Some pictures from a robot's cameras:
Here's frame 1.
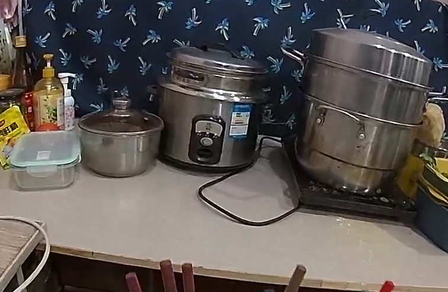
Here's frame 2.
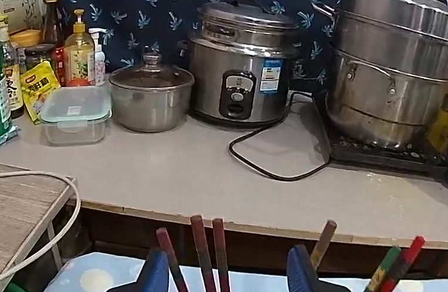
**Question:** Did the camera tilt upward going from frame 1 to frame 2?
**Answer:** no

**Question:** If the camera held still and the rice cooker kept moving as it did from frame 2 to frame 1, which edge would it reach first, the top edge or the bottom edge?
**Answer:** the bottom edge

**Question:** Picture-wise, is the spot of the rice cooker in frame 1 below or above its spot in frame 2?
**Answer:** below

